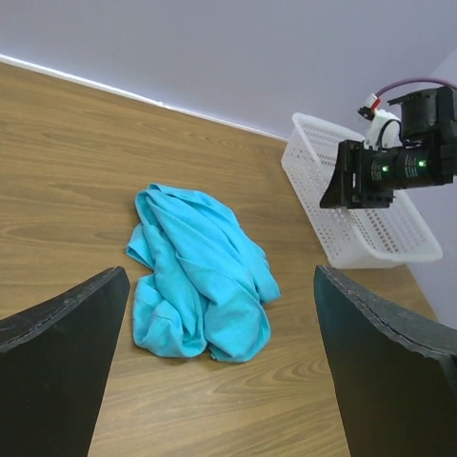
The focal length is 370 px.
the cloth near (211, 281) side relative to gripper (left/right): left
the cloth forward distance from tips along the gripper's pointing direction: 0.148 m
